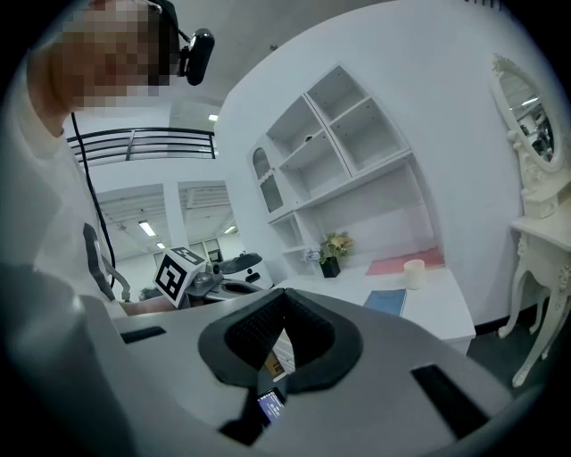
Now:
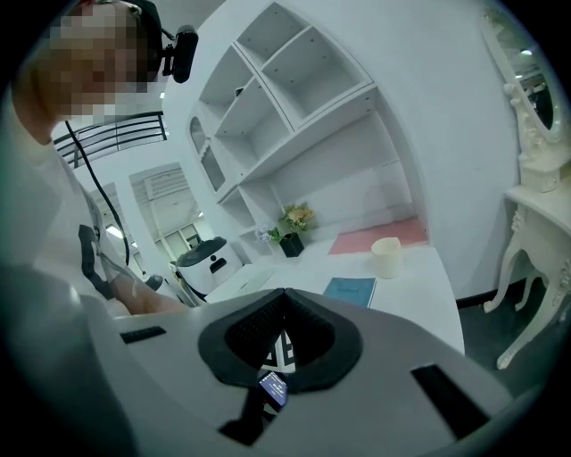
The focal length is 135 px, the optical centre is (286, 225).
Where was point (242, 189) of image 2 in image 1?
[296, 215]
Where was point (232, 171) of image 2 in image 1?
[289, 199]
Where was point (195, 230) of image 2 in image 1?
[218, 245]
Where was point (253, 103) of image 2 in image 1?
[315, 147]
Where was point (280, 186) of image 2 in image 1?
[324, 216]
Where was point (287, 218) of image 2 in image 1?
[329, 243]
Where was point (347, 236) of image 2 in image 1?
[380, 263]
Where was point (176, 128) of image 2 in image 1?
[227, 151]
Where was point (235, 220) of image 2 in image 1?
[281, 240]
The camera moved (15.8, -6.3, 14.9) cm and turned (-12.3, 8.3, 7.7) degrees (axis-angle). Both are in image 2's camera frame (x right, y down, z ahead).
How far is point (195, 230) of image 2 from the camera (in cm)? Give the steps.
Same point in image 1: (218, 245)
Lens distortion: too large to triangulate
Depth by eye ≈ 473.3 cm
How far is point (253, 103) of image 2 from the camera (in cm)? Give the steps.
Same point in image 1: (315, 147)
Lens distortion: too large to triangulate
Depth by eye ≈ 51.4 cm
